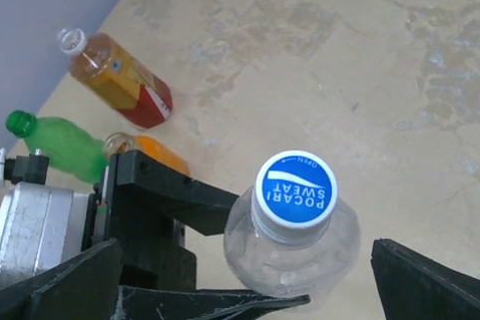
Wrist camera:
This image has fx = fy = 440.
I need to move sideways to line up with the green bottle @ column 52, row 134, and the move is 0.23 m left.
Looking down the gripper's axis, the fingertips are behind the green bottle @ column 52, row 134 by 0.31 m.
